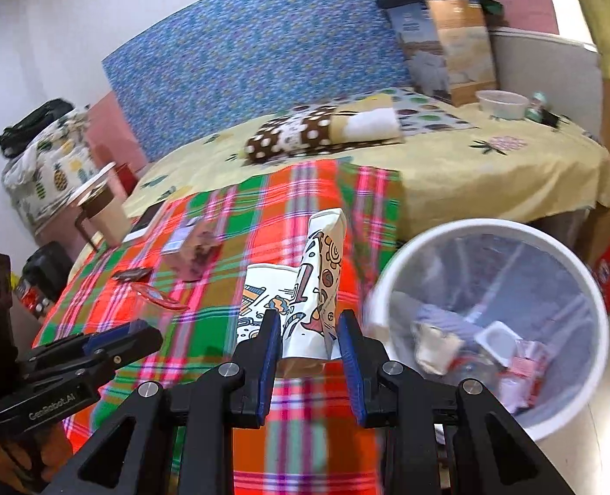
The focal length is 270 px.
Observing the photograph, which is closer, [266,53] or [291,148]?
[291,148]

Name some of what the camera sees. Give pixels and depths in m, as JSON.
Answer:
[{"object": "white bin", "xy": [486, 242], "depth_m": 0.263}]

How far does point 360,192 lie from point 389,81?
1.113 meters

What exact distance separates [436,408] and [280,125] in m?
0.846

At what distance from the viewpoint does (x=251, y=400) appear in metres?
0.067

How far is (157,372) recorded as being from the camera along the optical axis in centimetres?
22.0

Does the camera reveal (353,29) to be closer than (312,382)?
No

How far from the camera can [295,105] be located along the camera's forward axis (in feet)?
4.270

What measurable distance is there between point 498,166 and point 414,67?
0.903 metres

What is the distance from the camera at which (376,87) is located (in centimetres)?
122.6

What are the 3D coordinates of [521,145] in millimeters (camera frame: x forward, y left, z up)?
(517, -593, 285)

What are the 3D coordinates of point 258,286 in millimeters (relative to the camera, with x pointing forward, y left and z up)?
(154, 27, -23)

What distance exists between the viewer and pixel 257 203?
1.367 feet

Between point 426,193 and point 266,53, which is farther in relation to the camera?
point 266,53

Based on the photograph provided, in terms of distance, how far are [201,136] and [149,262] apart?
125.0 centimetres

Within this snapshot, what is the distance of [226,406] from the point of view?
0.207 feet

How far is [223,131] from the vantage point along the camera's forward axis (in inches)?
52.99

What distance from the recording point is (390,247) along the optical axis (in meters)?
0.445
